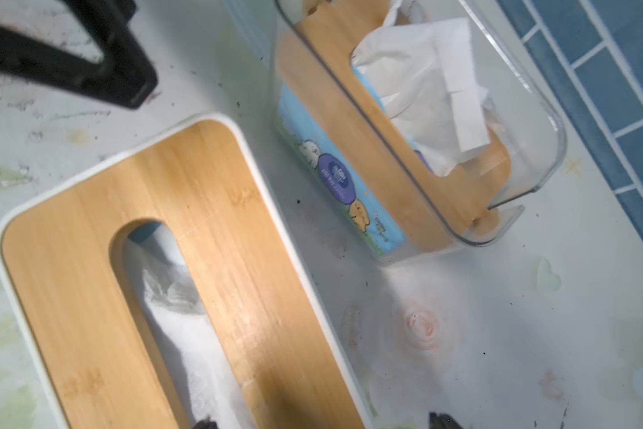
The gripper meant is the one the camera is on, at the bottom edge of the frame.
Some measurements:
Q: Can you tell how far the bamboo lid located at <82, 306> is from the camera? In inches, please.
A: 5.2 inches
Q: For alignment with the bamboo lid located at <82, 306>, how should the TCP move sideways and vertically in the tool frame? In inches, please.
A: left 4.2 inches, up 0.4 inches
